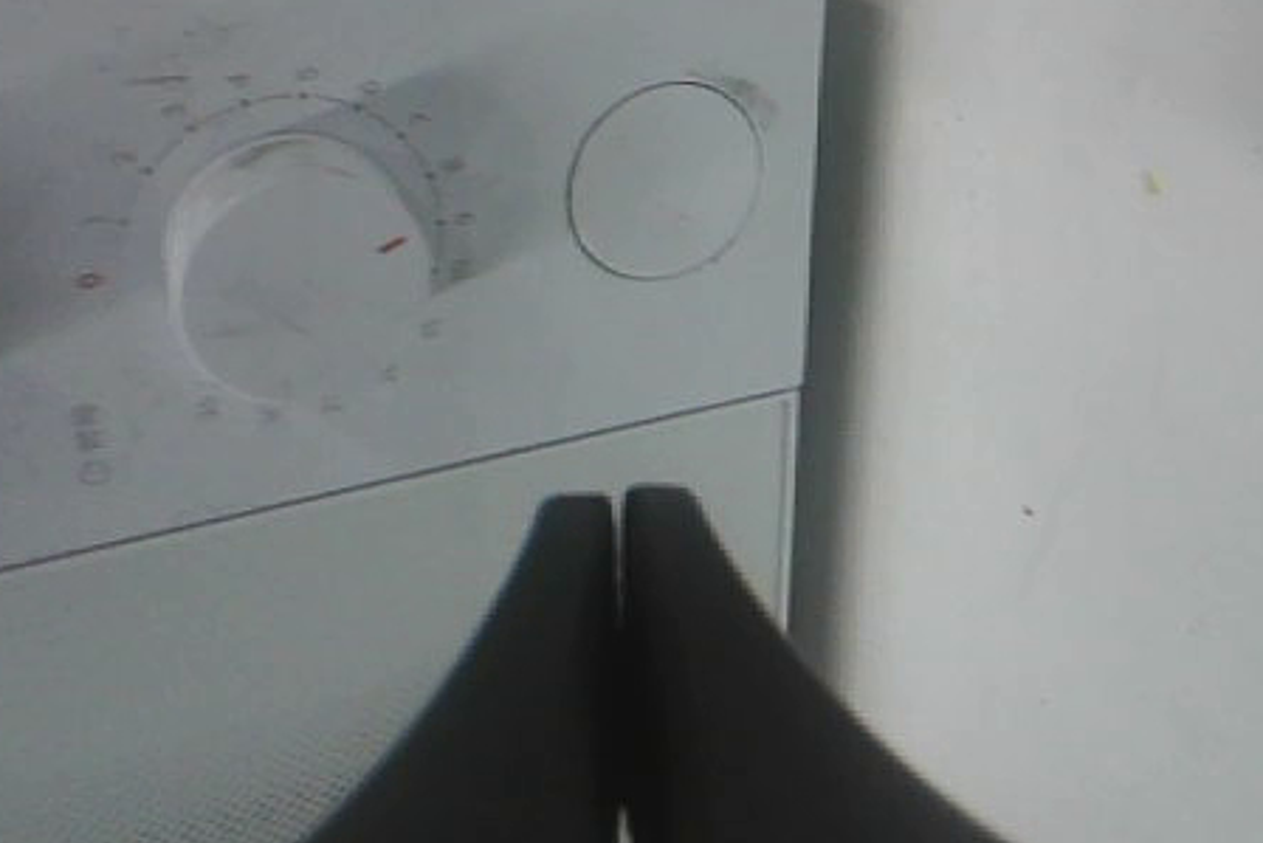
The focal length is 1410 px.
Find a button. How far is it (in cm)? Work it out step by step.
Location: (666, 181)
Edge pixels: (665, 83), (665, 277)
Span in pixels = 277 − 83 = 194 px
Actual span ≈ 3.4 cm
Depth = focal length × actual span / span in pixels = 1410 × 3.4 / 194 = 24.7 cm
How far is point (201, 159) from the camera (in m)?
0.21
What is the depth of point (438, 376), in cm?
23.4
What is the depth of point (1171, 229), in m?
0.18
